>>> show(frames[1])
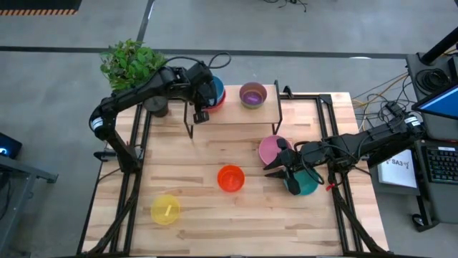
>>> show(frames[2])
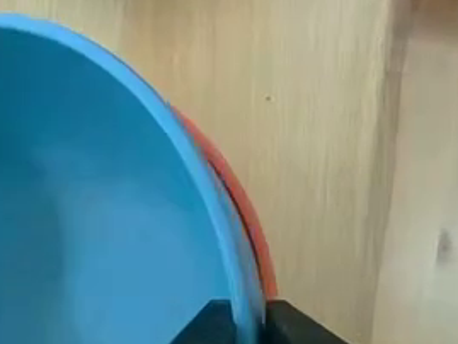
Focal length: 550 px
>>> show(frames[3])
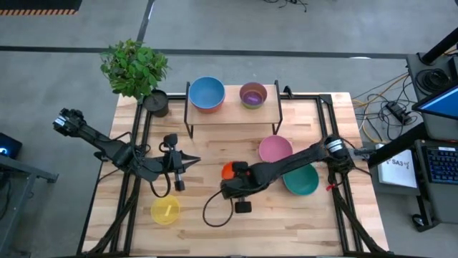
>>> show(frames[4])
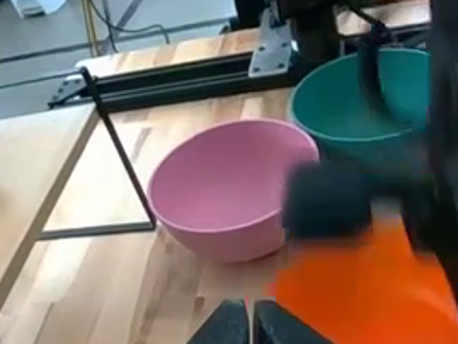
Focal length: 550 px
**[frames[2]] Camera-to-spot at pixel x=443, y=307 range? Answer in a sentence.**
From the lens, the spot at pixel x=443, y=307 is about 13.2 inches away.

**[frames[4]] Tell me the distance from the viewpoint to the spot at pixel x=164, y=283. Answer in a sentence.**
The camera depth at the spot at pixel x=164, y=283 is 19.3 inches.

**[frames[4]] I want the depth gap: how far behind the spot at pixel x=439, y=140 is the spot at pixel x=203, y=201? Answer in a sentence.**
Compared with the spot at pixel x=439, y=140, the spot at pixel x=203, y=201 is farther from the lens by 11.5 inches.

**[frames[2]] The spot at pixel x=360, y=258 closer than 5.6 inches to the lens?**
no

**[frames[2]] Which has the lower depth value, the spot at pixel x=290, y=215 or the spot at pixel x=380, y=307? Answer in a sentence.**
Between the spot at pixel x=290, y=215 and the spot at pixel x=380, y=307, the one that comes first in depth is the spot at pixel x=290, y=215.

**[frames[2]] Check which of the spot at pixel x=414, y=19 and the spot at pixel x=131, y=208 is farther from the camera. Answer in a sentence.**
Between the spot at pixel x=414, y=19 and the spot at pixel x=131, y=208, the greater distance from the camera belongs to the spot at pixel x=414, y=19.

